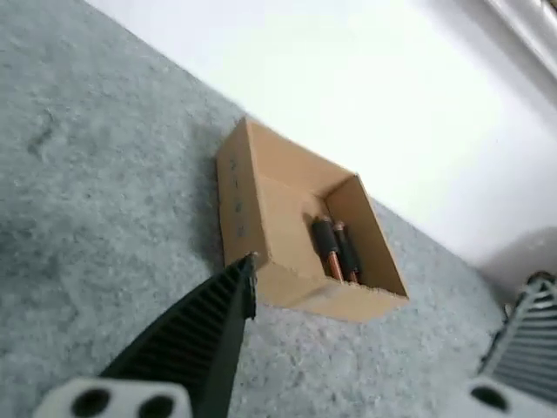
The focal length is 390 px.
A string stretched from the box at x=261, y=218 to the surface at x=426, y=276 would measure 30.7 centimetres.
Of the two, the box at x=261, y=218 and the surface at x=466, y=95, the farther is the surface at x=466, y=95.
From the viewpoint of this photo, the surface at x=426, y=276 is 49.0 centimetres away.
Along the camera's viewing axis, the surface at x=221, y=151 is 35.9 centimetres out.
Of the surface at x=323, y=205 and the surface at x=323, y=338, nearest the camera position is the surface at x=323, y=338.
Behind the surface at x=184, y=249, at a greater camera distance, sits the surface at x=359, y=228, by 11.5 centimetres.
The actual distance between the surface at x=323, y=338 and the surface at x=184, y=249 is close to 12.9 centimetres.
